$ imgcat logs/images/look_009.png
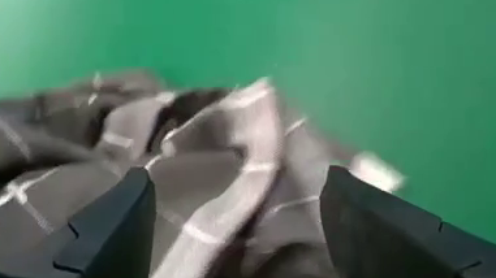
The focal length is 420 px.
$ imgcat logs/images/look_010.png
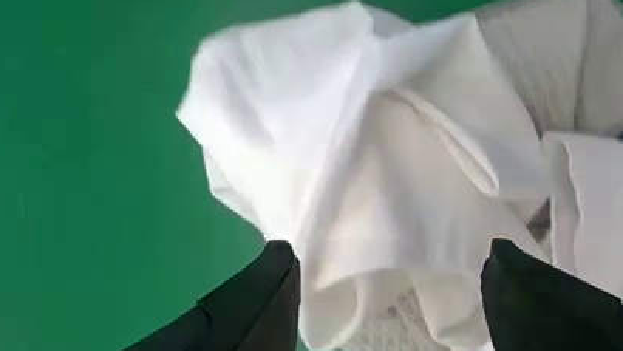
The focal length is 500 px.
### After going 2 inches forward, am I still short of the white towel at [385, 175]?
Yes

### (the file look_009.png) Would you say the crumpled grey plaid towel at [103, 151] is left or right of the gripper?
Left

